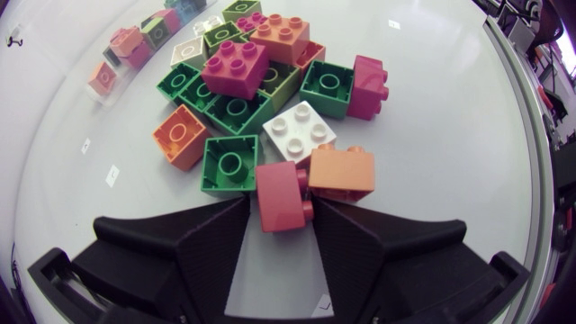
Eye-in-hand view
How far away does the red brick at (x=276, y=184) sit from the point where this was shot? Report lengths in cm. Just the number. 9.8
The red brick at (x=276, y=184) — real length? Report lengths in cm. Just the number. 3.2
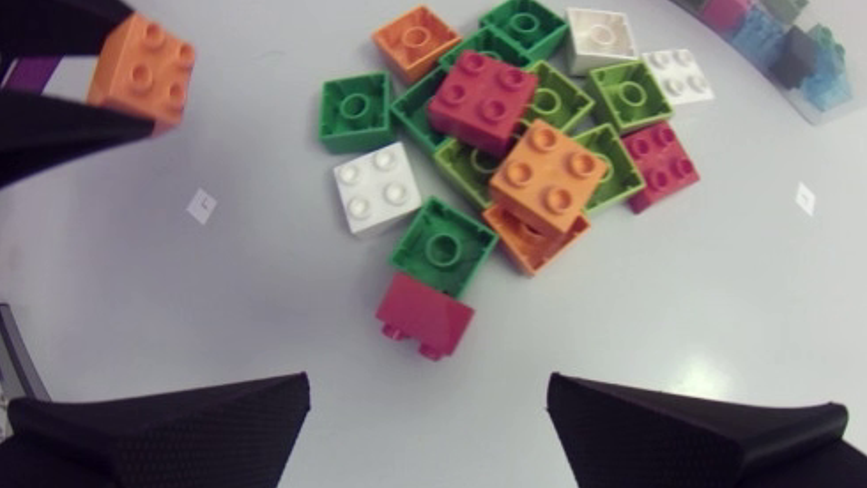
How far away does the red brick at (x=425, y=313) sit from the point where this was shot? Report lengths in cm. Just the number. 14.4
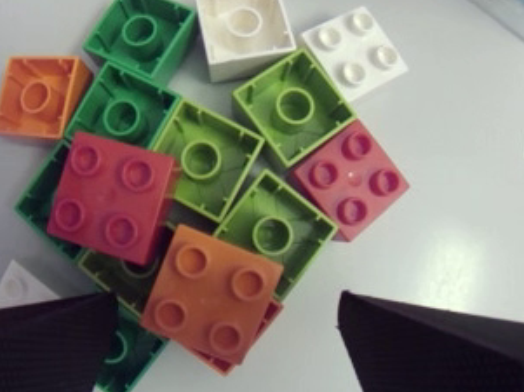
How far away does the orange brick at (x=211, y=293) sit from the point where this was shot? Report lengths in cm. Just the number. 10.5
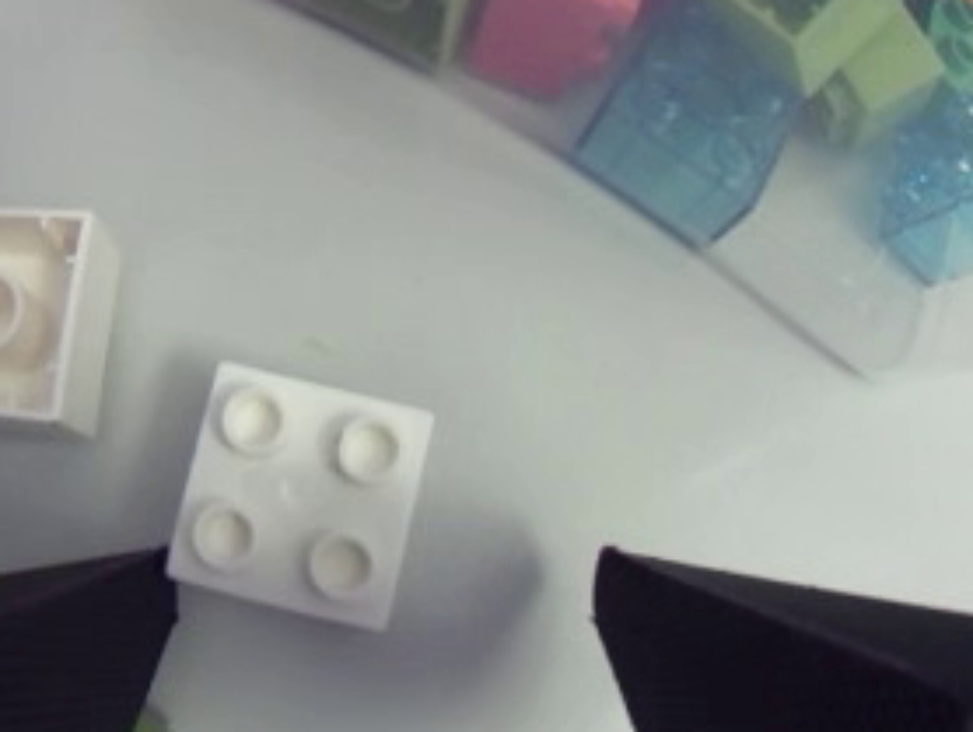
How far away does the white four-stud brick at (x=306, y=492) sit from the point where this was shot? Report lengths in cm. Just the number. 10.7
